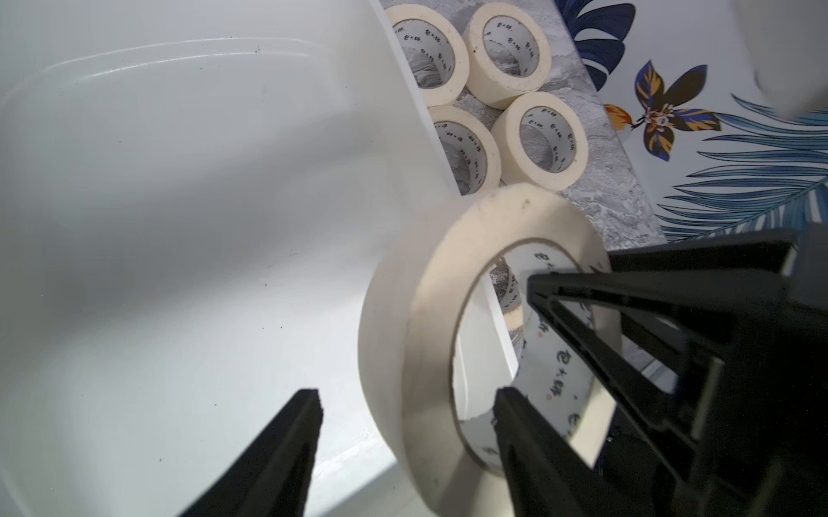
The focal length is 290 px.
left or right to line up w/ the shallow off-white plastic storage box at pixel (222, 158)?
left
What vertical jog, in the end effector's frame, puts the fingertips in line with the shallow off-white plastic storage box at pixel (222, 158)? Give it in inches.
up 1.2
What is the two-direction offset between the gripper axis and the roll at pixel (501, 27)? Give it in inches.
right 4.7, up 5.9
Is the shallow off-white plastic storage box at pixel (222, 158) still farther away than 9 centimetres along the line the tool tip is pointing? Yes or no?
Yes
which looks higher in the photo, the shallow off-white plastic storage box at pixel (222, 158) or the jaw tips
The shallow off-white plastic storage box at pixel (222, 158)
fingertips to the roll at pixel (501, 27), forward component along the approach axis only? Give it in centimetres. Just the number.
38.1
